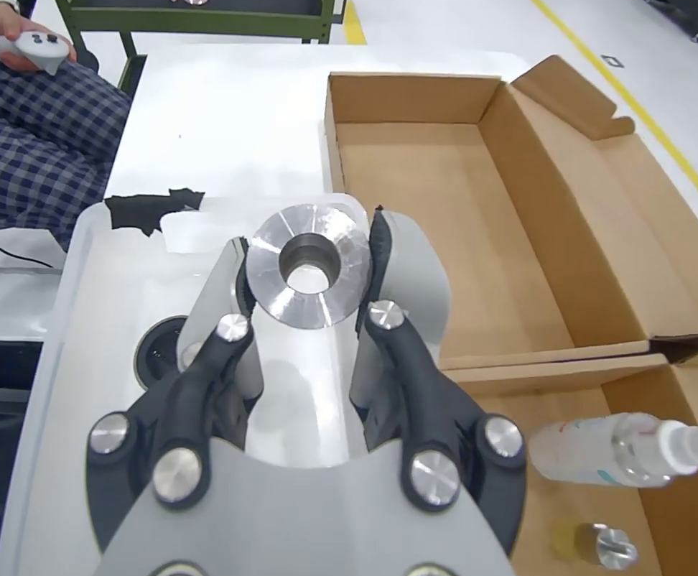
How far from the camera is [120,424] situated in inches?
2.76

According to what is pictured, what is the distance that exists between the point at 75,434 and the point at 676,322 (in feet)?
1.66

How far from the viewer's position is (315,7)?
86.3cm

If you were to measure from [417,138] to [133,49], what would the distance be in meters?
1.24

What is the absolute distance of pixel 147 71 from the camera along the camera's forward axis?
1.360ft

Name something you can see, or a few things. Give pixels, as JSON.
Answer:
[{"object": "shiny metal ring", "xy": [308, 274]}, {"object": "clear plastic tray", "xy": [80, 278]}]

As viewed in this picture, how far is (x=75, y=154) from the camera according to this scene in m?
0.47

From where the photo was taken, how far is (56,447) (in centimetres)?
23.8

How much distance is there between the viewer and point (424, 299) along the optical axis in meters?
0.10

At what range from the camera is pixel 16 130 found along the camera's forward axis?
1.388 feet

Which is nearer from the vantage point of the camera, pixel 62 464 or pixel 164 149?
pixel 62 464

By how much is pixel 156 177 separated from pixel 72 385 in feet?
0.71

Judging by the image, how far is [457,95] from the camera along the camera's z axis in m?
0.40

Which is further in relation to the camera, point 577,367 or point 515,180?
point 515,180

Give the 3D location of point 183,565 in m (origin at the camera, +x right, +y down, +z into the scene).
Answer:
(-0.024, 0.040, 0.051)

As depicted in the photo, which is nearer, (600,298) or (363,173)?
(600,298)

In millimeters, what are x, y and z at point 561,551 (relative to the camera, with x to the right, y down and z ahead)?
(152, 188, 264)

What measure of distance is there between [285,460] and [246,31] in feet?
3.11
